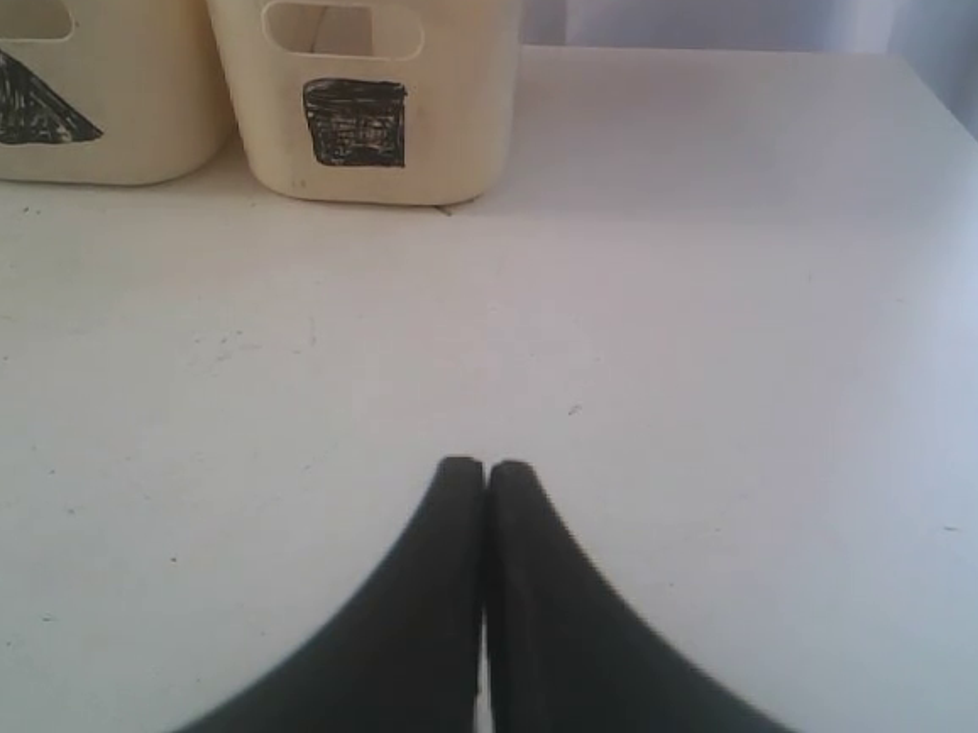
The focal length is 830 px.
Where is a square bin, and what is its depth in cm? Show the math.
Pixel: (361, 73)
Edge pixels: (222, 63), (516, 63)
Apparent span = 516 - 222 = 294 px
True span ≈ 15.8 cm
Distance from the camera = focal length × true span / apparent span = 830 × 15.8 / 294 = 44.6 cm
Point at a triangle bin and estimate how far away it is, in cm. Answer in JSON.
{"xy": [65, 73], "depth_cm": 45.4}
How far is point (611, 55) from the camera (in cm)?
67.5
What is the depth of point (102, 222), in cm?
48.3
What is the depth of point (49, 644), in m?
0.27
